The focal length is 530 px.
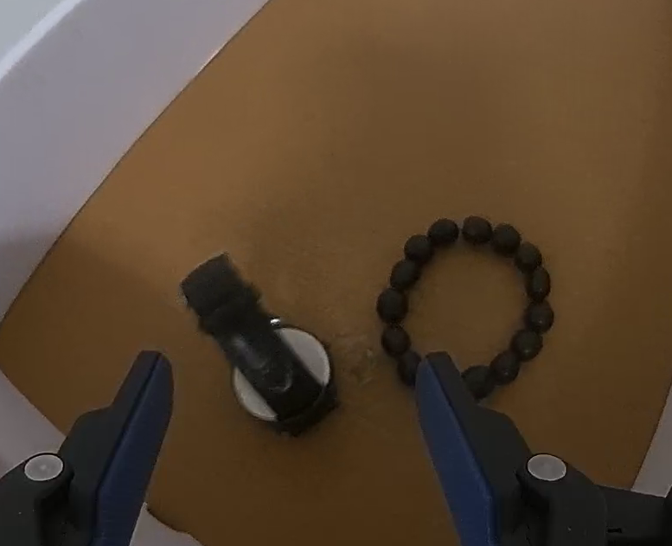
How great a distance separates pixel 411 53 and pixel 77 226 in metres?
0.205

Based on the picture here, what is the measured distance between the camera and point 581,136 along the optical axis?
0.763 feet

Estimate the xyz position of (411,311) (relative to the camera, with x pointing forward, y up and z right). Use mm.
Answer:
(207, -15, 29)

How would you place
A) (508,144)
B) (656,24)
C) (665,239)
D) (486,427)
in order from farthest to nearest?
(656,24) > (508,144) > (665,239) > (486,427)

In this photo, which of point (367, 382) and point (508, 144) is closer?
point (367, 382)

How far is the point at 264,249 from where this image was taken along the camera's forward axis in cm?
23.2

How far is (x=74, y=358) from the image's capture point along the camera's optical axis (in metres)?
0.221

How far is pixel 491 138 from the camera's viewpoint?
0.241 m

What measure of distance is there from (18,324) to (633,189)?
0.988ft

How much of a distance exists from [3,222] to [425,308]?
0.193m

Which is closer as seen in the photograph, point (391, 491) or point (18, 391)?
point (391, 491)

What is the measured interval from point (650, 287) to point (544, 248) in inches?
1.95

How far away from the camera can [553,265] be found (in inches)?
8.10

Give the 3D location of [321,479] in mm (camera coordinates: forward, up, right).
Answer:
(182, -74, -4)

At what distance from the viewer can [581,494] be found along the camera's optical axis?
0.230ft

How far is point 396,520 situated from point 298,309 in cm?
9.2

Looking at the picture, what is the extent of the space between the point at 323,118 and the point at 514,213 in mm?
108

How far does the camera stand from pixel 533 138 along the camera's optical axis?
237 mm

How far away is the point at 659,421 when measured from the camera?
16.8 centimetres

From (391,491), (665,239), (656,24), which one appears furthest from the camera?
(656,24)

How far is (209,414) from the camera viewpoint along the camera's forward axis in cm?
20.0

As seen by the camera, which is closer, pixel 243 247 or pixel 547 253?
pixel 547 253

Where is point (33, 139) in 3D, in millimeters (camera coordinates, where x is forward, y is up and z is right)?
(209, 59, -137)
